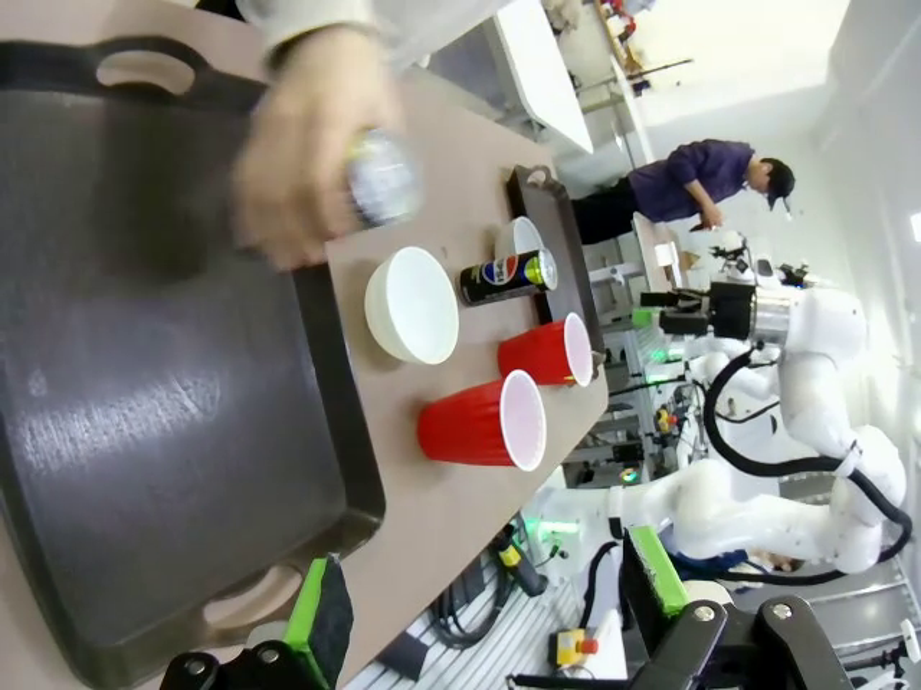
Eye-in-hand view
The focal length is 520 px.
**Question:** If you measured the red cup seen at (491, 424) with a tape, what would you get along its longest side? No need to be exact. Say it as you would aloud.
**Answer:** one hundred twenty-seven millimetres

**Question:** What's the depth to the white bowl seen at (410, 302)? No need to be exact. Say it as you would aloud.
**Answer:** four hundred seventy-three millimetres

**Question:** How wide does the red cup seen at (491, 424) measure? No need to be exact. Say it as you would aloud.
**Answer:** seventy-four millimetres

